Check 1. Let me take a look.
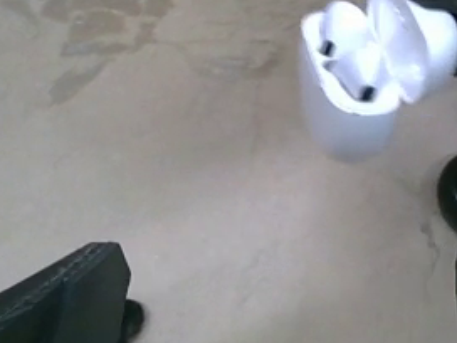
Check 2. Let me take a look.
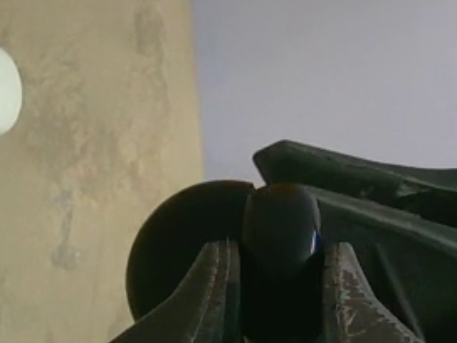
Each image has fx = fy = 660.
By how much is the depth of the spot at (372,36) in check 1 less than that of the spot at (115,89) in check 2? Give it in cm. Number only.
37.6
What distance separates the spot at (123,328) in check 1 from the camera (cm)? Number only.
26.6
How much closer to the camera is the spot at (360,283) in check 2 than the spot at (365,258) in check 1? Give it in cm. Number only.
18.9
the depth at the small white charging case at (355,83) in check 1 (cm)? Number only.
17.2
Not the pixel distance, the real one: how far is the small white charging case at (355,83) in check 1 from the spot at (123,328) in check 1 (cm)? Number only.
14.7
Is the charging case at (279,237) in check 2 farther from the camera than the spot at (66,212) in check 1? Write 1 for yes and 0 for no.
0
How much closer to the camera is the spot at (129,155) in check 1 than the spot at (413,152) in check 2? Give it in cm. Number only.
45.2
